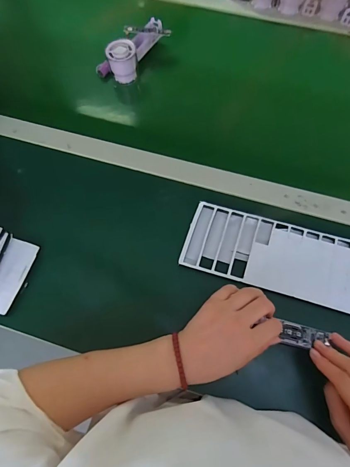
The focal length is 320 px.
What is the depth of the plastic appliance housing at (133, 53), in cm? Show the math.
Endpoints: (152, 17), (104, 78)
Actual span ≈ 15.3 cm
Apparent span = √((152 - 104)² + (78 - 17)²) = 78 px
Depth = focal length · actual span / apparent span = 320 · 15.3 / 78 = 62.8 cm
